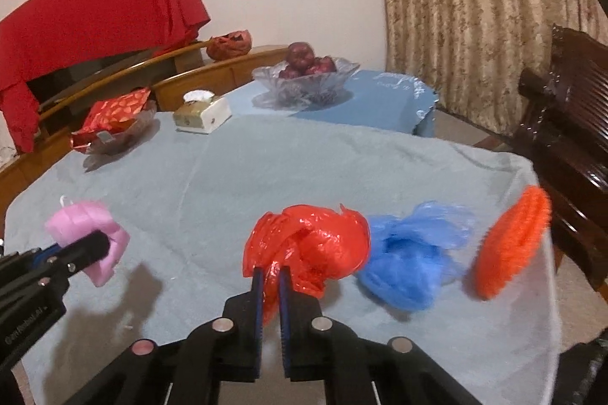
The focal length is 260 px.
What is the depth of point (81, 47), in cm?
82.3
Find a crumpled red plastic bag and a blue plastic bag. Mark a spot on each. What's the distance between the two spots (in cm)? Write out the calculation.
Crumpled red plastic bag: pixel (308, 241), depth ≈ 13.2 cm
Blue plastic bag: pixel (410, 254), depth ≈ 17.0 cm
Gap in the image plane ≈ 8.5 cm
Depth gap = 17.0 - 13.2 = 3.8 cm
Total distance = sqrt(gap in the image plane^2 + depth gap^2) = sqrt(8.5^2 + 3.8^2) = 9.3 cm
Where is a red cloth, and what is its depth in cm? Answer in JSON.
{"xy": [93, 25], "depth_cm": 79.0}
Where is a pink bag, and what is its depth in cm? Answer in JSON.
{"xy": [84, 224], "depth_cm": 13.8}
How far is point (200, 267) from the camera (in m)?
0.255
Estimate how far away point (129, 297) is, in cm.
23.4
